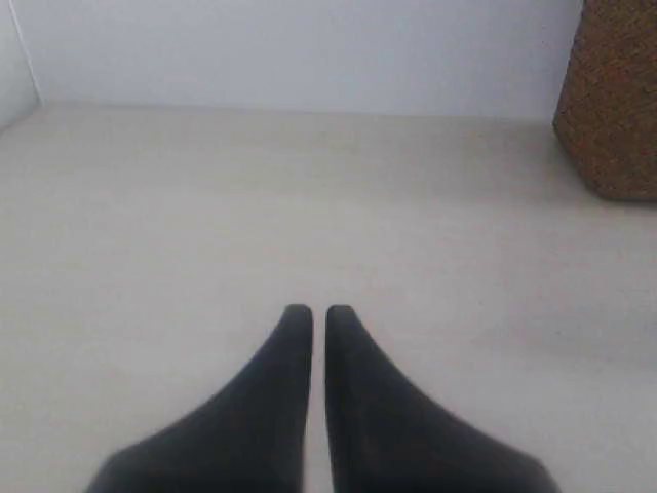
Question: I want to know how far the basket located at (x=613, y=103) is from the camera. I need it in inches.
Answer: about 17.9 inches

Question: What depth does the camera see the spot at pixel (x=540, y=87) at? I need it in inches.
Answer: about 24.5 inches

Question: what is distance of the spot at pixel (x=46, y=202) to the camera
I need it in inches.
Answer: about 19.5 inches

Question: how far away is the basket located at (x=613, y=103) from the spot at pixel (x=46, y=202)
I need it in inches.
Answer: about 21.1 inches

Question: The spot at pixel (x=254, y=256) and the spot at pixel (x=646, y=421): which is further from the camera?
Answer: the spot at pixel (x=254, y=256)

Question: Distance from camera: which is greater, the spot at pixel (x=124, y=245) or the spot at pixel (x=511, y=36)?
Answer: the spot at pixel (x=511, y=36)

